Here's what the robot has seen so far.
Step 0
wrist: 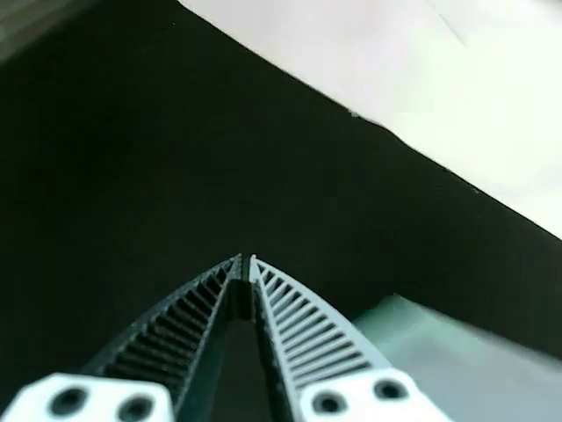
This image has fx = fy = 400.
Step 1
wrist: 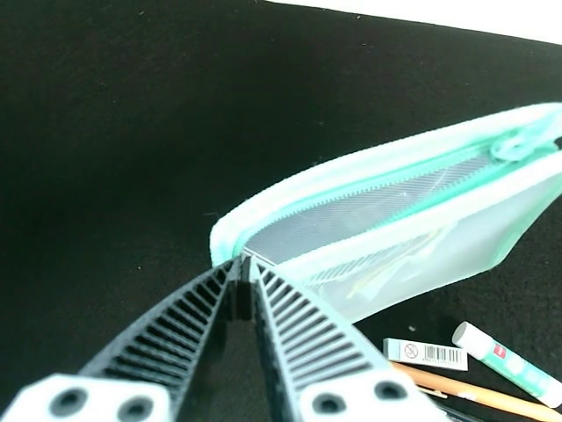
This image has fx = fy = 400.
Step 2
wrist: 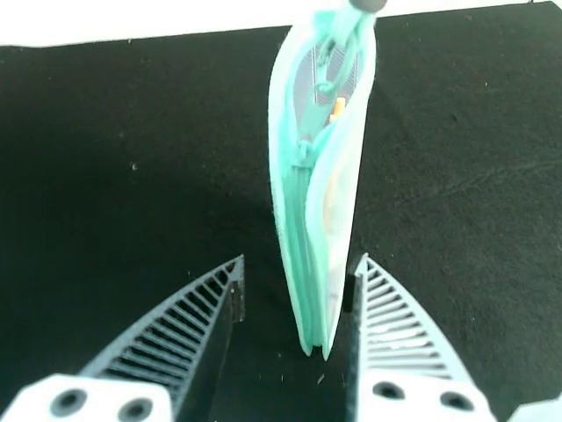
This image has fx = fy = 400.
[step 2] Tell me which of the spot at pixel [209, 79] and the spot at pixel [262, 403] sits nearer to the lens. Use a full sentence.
When the spot at pixel [209, 79] and the spot at pixel [262, 403] are compared by distance to the camera, the closer is the spot at pixel [262, 403].
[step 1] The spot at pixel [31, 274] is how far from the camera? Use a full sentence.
The distance between the lens and the spot at pixel [31, 274] is 257 mm.
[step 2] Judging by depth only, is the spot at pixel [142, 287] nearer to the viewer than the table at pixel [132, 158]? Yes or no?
yes
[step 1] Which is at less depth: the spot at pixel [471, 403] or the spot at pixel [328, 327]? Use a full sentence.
Of the spot at pixel [471, 403] and the spot at pixel [328, 327], the one in front from the camera's view is the spot at pixel [328, 327].
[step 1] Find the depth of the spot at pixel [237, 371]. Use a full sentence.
The camera is separated from the spot at pixel [237, 371] by 260 mm.
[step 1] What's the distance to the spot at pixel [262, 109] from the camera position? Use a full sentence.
From the lens, the spot at pixel [262, 109] is about 272 mm away.
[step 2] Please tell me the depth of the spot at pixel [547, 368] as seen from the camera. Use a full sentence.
From the look of it, the spot at pixel [547, 368] is 318 mm from the camera.
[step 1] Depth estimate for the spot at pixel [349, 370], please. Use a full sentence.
The spot at pixel [349, 370] is at a depth of 83 mm.
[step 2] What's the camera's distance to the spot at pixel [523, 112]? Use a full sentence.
From the lens, the spot at pixel [523, 112] is about 447 mm away.
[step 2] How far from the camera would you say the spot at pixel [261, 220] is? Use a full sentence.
The depth at the spot at pixel [261, 220] is 341 mm.
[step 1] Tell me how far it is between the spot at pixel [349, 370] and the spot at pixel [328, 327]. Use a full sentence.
The straight-line distance between the spot at pixel [349, 370] and the spot at pixel [328, 327] is 14 mm.
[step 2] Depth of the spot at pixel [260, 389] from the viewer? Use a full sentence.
Measured from the camera, the spot at pixel [260, 389] is 283 mm away.
